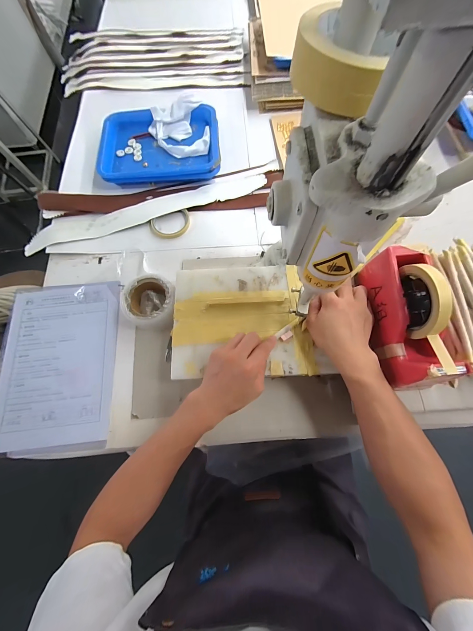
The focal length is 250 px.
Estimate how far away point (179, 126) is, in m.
0.593
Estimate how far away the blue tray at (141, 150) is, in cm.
61.2
